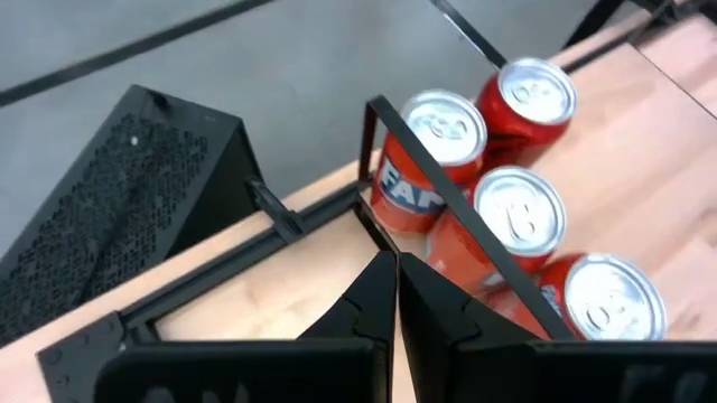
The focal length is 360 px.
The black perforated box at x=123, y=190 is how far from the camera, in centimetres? roughly 62.8 cm
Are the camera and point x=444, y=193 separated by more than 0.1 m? yep
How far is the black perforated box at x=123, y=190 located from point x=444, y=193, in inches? roughly 24.8 in
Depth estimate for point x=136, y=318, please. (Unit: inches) roughly 11.7 in
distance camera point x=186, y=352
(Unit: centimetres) roughly 3.5 cm
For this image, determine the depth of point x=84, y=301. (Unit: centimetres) roughly 55.8 cm
